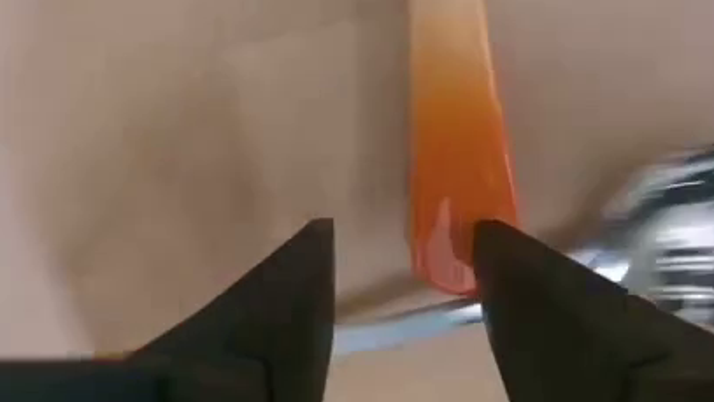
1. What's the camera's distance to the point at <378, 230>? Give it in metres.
0.109
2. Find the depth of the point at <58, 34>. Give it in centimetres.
9.5
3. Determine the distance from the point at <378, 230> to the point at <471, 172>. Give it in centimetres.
2.0
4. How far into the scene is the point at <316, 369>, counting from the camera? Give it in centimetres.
9.7
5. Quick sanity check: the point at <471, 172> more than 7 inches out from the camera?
no
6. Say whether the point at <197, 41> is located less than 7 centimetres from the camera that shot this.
no
